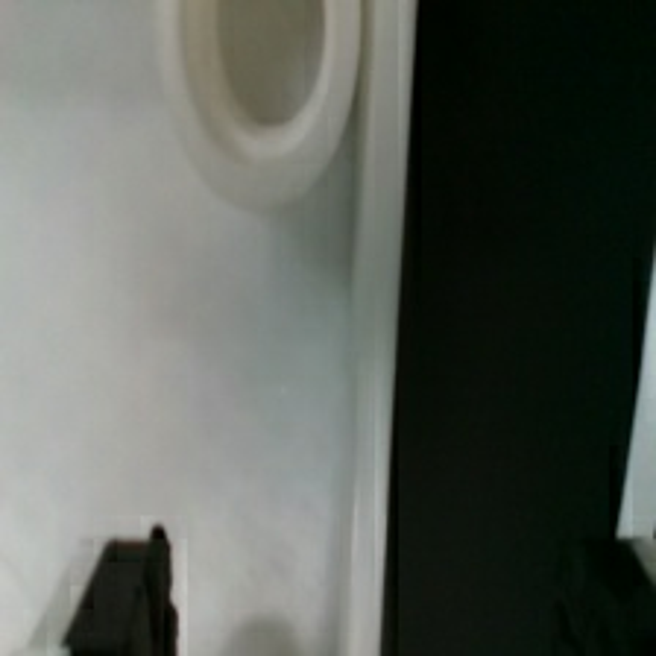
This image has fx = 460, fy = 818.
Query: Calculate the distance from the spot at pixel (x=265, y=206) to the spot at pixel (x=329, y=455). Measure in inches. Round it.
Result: Roughly 2 in
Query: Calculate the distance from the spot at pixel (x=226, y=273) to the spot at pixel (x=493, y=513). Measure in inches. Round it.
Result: Roughly 4 in
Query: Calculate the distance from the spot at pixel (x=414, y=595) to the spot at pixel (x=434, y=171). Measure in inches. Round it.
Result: Roughly 3 in
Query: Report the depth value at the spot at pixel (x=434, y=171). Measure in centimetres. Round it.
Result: Roughly 12 cm
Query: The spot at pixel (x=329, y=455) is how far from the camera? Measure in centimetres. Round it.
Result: Roughly 13 cm
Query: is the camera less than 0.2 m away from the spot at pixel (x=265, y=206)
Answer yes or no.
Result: Yes
